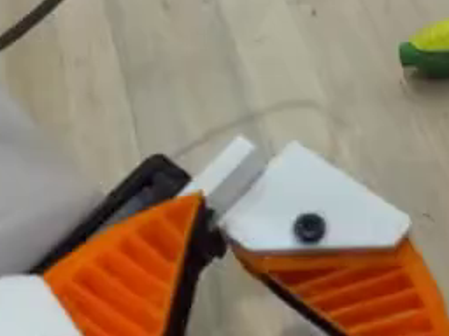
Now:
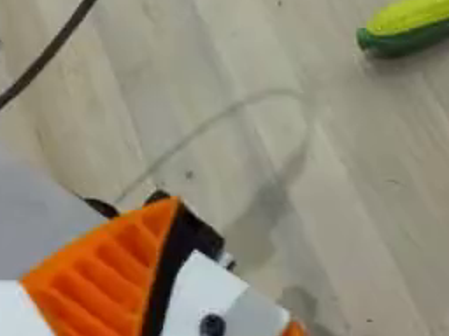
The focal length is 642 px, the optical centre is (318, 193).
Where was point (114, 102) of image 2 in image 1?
[116, 98]
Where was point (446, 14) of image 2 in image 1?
out of view
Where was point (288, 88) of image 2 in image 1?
[314, 101]
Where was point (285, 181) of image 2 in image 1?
hidden
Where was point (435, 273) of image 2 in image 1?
out of view
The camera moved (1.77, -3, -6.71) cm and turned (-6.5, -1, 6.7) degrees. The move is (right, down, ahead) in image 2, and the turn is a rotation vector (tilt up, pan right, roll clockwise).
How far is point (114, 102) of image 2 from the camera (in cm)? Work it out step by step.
Match in image 1: (116, 98)
Lens distortion: small
Without the rotation = (116, 98) rotated by (6.5, 1, -6.7) degrees = (110, 47)
Shift in y = 47 - 102 = -55 px
Pixels from centre = 47 - 193 = -146 px
Depth = (focal length * move down - pixels from centre * move ahead) / shift = (642 * (-3) - (-146) * (-6.71)) / (-55) = (-1926 - 979.66) / (-55) = -2905.66 / (-55) = 52.8 cm
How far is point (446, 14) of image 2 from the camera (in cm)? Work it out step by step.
Match in image 1: out of view, so can't triangulate
Estimated depth ≈ 45.4 cm
